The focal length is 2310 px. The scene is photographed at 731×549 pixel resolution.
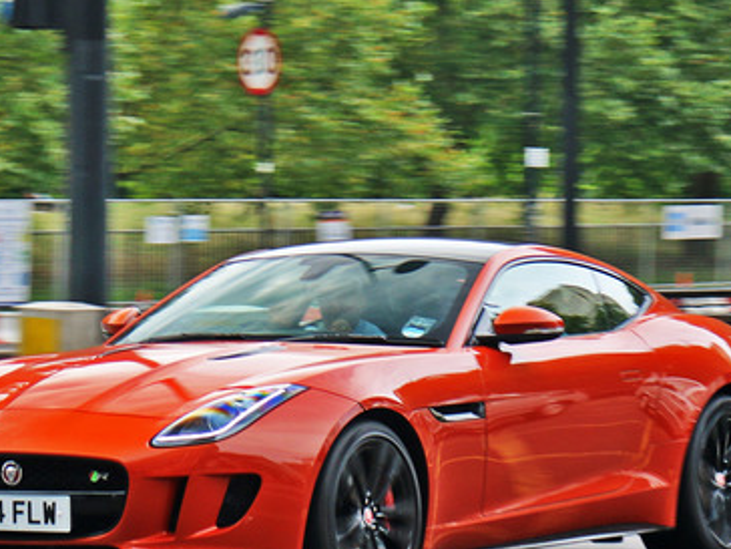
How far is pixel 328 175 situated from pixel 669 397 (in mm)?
32884

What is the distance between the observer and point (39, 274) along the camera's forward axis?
31.0 metres

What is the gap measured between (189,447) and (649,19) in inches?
1499

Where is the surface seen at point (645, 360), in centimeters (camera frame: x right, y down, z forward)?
(111, 34, 916)

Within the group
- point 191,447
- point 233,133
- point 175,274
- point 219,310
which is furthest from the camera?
point 233,133

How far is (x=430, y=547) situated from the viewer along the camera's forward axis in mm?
7963

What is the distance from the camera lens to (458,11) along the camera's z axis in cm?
4499

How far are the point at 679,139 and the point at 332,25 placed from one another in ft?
25.7

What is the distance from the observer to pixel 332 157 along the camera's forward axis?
41.7 metres

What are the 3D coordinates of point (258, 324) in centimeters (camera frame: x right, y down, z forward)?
(-39, 18, 840)

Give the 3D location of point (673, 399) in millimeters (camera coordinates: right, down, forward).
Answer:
(1231, 498, 9252)

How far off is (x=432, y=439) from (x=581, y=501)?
108cm

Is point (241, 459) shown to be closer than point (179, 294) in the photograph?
Yes

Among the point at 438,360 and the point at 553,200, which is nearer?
the point at 438,360

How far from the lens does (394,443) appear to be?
774 cm

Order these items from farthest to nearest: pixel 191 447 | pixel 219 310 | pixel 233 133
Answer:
pixel 233 133 > pixel 219 310 > pixel 191 447

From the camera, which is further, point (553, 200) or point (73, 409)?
point (553, 200)

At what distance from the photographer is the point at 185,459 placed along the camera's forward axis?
7200mm

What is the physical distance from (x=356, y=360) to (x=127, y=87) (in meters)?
30.8

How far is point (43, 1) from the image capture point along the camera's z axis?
38.4 feet

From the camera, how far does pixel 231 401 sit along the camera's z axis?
24.2ft

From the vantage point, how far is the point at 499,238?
39685mm

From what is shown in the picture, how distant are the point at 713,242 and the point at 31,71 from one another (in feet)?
44.3
